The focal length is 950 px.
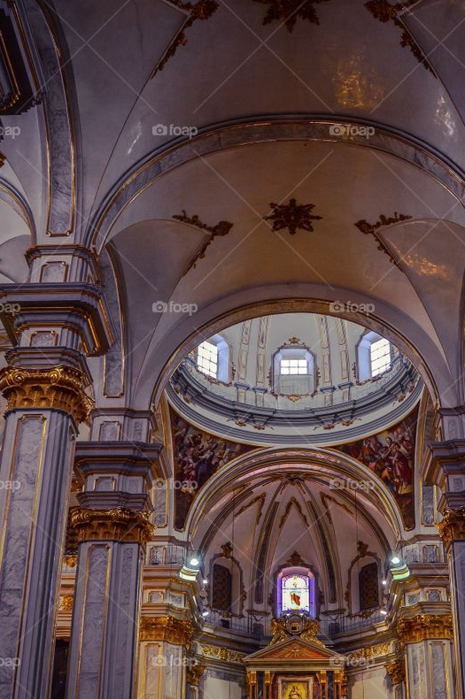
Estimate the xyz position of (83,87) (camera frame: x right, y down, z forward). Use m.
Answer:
(-1.87, -3.30, 12.48)

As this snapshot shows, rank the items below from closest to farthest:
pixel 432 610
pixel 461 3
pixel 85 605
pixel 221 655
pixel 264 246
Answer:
pixel 461 3 < pixel 85 605 < pixel 264 246 < pixel 432 610 < pixel 221 655

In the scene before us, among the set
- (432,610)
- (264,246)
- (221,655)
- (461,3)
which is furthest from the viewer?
(221,655)

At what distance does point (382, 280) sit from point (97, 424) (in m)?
5.62

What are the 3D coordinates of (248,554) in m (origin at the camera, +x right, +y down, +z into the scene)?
(0.52, 6.75, 30.95)

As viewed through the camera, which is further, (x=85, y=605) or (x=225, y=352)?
(x=225, y=352)

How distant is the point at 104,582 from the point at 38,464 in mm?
4537

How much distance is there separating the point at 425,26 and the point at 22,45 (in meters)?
5.59

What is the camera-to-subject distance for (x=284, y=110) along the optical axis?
45.4ft

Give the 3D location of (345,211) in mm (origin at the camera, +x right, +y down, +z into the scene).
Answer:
(1868, -2251, 15803)

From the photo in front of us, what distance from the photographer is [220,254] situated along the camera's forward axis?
16.6 m

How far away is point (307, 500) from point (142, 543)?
15868 mm

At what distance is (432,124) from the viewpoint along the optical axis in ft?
42.8

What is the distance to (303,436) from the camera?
27.4m

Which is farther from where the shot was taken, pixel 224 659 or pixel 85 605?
pixel 224 659

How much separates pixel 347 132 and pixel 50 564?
7499 millimetres

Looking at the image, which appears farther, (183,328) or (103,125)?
(183,328)

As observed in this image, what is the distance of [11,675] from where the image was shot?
9359 mm

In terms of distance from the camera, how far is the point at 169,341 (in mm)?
17042

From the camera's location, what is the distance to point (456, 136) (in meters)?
12.8

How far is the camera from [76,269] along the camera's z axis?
12320mm

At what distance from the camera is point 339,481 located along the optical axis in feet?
91.9

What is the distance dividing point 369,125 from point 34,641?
27.5ft
